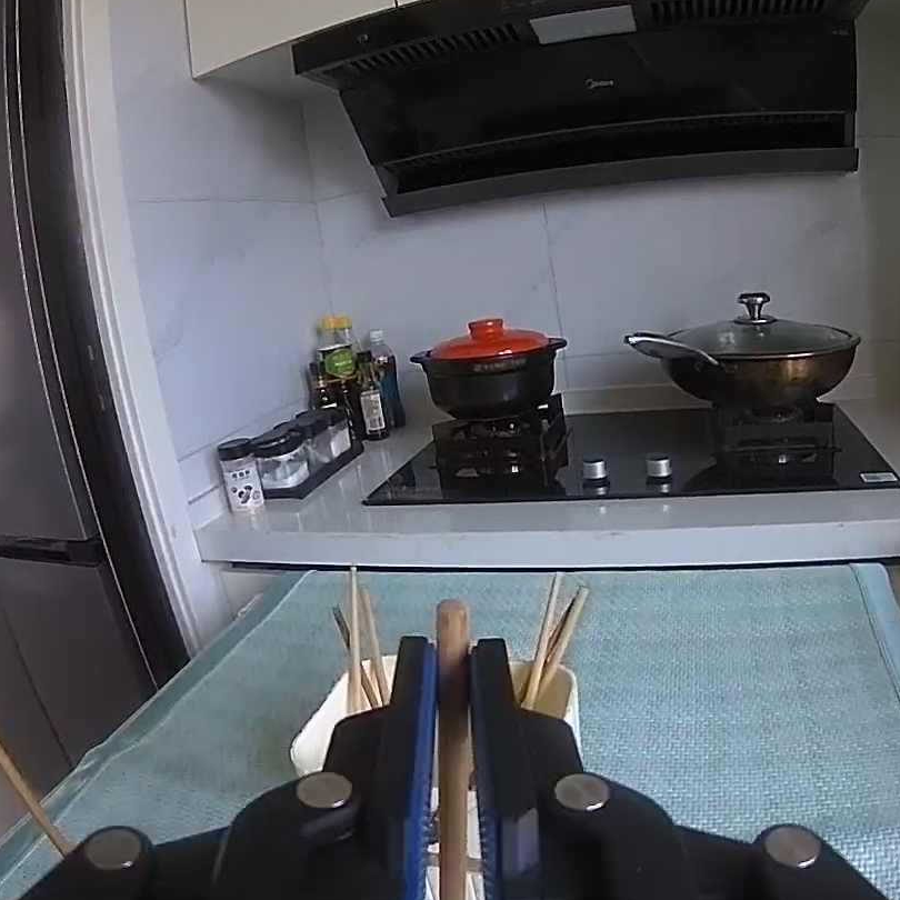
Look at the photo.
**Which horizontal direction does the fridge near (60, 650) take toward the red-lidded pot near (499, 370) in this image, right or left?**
right

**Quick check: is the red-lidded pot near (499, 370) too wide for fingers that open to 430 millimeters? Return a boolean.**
False

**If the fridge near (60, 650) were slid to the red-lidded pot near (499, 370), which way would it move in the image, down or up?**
up

